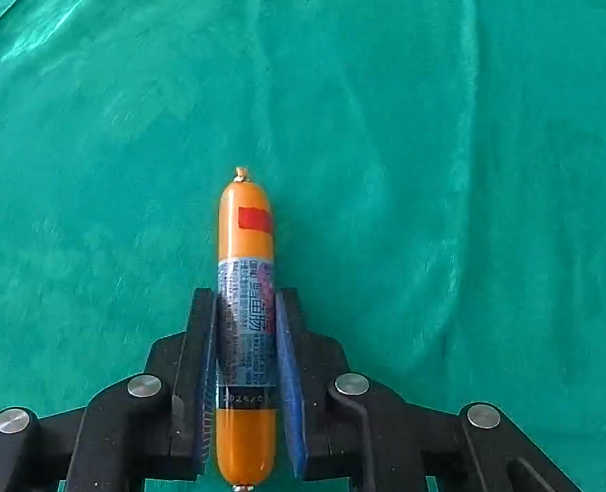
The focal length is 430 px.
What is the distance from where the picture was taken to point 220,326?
108 mm

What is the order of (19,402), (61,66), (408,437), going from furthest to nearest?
(61,66)
(19,402)
(408,437)

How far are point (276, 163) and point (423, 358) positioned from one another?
8.1 cm

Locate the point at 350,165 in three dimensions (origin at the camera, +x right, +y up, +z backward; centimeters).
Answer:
(1.7, 2.7, -14.7)

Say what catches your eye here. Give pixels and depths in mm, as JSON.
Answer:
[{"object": "sausage", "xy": [245, 288], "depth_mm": 110}, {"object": "green bedspread", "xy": [455, 79], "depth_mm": 165}]

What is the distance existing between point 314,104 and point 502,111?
0.080 meters

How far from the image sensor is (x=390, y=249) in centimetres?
13.8

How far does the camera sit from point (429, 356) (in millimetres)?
127

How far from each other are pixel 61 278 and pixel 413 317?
0.373 ft

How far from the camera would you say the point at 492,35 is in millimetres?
176

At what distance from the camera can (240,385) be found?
0.333 ft

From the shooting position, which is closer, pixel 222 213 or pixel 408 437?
pixel 408 437

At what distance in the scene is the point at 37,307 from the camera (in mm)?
122

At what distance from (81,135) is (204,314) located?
0.094 m

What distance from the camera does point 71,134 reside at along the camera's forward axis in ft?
0.473

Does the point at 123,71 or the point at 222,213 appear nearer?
the point at 222,213

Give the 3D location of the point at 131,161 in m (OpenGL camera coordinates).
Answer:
(-0.061, 0.029, -0.142)

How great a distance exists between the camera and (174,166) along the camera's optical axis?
14.3cm
